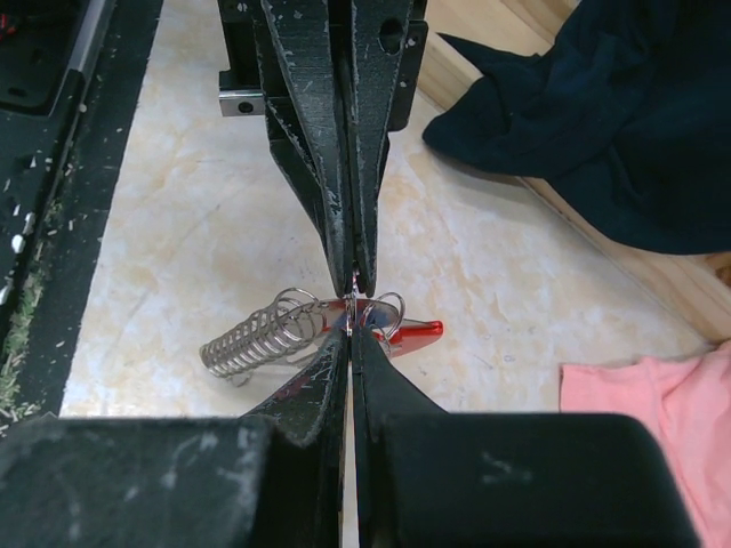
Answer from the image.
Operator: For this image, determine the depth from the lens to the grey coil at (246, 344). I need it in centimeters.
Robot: 21.5 cm.
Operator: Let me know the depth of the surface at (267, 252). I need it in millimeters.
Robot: 331 mm.
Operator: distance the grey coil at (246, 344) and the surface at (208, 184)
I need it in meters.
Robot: 0.170 m.
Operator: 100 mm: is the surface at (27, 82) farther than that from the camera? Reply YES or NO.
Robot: YES.
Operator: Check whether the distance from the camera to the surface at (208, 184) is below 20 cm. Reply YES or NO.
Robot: NO.
